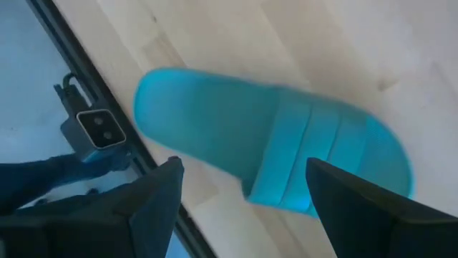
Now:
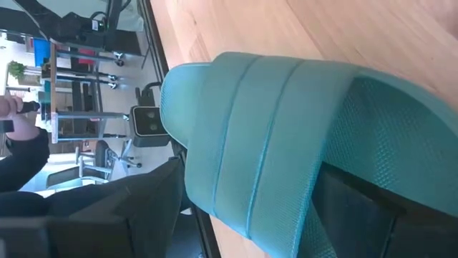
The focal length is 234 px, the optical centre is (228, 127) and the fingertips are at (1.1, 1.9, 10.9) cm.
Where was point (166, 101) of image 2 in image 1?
[142, 108]
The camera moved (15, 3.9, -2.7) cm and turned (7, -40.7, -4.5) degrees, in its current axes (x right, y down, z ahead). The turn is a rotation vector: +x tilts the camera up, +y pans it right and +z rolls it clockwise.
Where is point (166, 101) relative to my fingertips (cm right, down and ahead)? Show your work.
Same point in image 1: (142, 108)
Lens distortion: small
Corrected for the turn = (142, 108) rotated by (-7, 40.7, 4.5) degrees = (316, 138)
Shift in x = 316 - 166 = 150 px
Pixels from centre = 316 - 228 = 88 px
Depth = (focal length * move right - pixels from centre * move ahead) / shift = (234 * 15 - 88 * (-2.7)) / 150 = (3510 - (-237.6)) / 150 = 3747.6 / 150 = 25.0 cm
Right of the camera = (x - centre x) * depth / focal length = (166 - 228) * 25.0 / 234 = -6.6 cm
Down from the camera = (y - centre y) * depth / focal length = (101 - 127) * 25.0 / 234 = -2.8 cm
From the fingertips = (right, down, depth) - fingertips = (-6.6, -2.8, 25.0) - (1.1, 1.9, 10.9) = (-7.7, -4.7, 14.1) cm
Between the fingers? no
